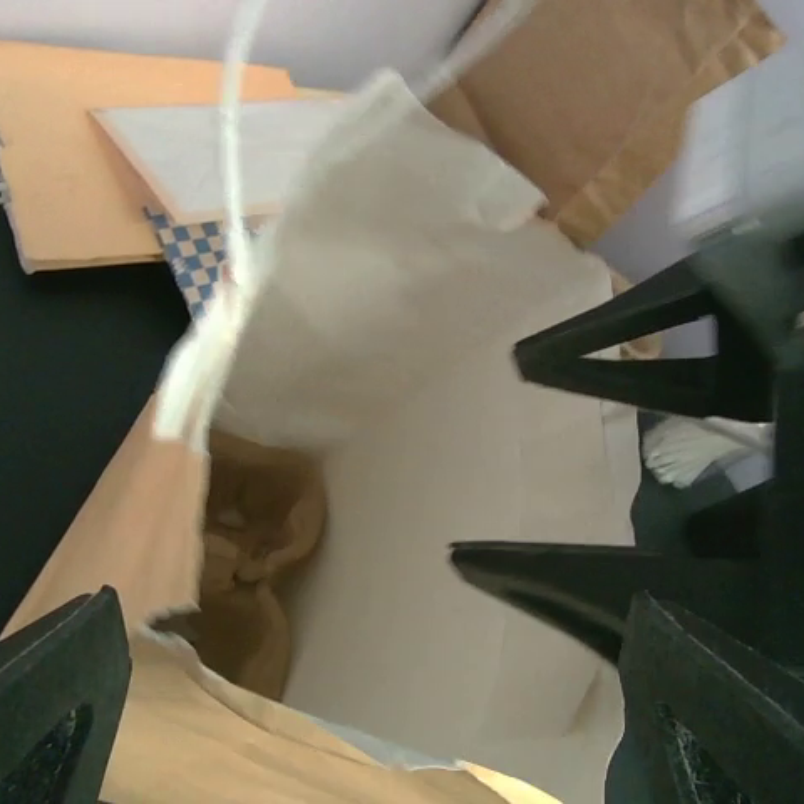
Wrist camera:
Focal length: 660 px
* **the paper at pixel (x=74, y=210) distance from fingertips:** 43.9 centimeters
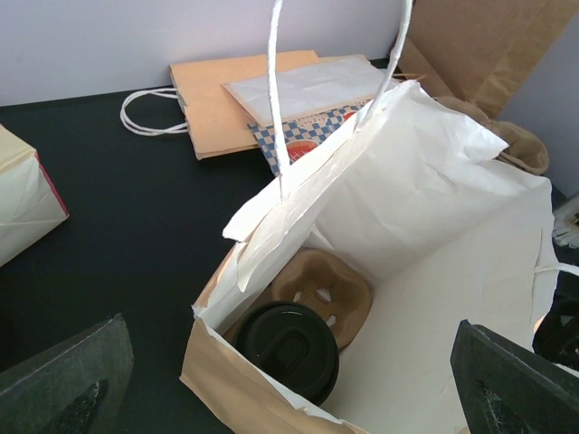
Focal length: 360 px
* **the brown cup carrier at pixel (x=317, y=280) distance from fingertips:** 33.5 centimeters
